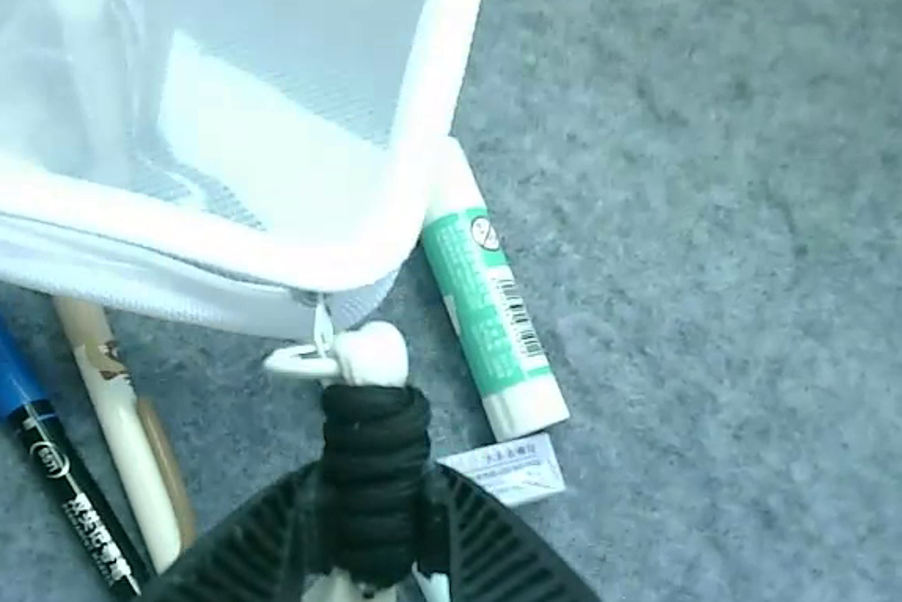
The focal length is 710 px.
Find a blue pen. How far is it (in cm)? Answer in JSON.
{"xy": [30, 426], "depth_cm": 18.2}
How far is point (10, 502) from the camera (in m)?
0.188
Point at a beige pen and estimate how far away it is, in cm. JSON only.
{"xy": [124, 426], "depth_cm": 18.4}
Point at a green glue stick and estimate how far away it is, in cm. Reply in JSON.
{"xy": [492, 293], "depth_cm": 18.1}
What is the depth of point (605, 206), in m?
0.203
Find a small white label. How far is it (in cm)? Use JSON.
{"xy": [508, 466], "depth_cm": 17.4}
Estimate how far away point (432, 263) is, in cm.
19.0
